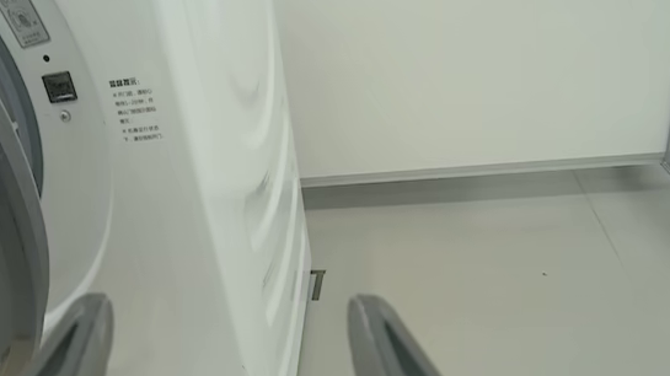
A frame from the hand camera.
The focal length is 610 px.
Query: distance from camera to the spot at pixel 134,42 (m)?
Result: 0.362
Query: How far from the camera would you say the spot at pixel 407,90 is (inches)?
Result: 37.6
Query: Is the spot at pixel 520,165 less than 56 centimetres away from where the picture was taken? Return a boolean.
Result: False
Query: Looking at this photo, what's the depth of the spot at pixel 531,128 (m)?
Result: 0.976
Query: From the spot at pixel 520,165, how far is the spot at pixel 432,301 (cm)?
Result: 29.2
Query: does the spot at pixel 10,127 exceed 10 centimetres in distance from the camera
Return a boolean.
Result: True
